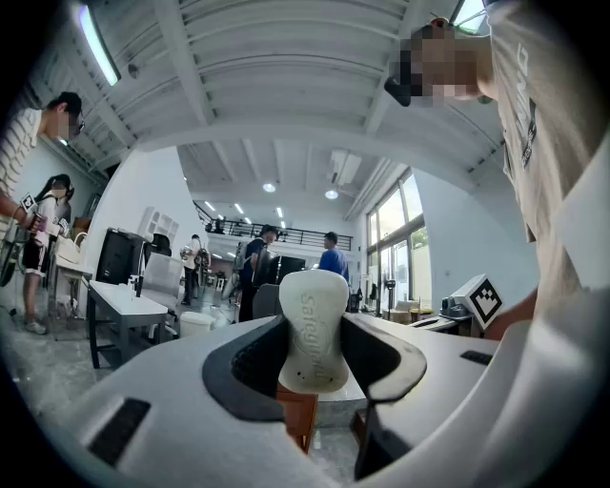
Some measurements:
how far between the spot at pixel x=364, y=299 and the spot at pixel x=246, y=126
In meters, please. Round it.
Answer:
6.2
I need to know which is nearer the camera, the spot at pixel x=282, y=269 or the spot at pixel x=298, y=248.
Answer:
spot at pixel x=282, y=269
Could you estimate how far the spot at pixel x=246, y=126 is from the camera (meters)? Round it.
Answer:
1.2
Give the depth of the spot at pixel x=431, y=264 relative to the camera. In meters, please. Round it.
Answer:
2.3
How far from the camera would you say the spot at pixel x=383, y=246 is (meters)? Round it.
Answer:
4.8
